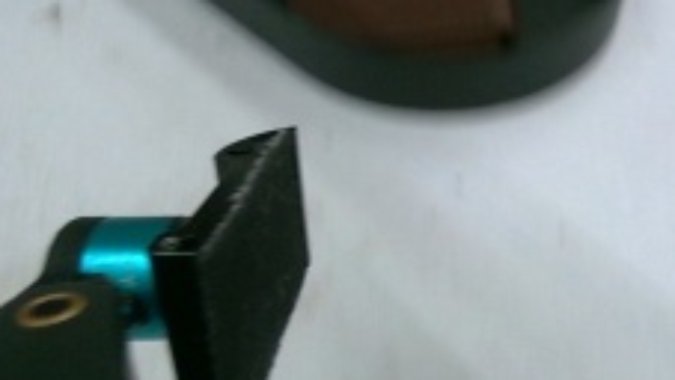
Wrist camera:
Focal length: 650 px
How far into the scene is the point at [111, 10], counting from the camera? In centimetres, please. 28.9 centimetres
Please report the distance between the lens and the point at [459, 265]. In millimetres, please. 196 millimetres
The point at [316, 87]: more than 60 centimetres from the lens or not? nope
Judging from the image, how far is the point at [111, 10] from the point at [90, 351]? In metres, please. 0.247 metres
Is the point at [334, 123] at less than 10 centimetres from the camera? nope
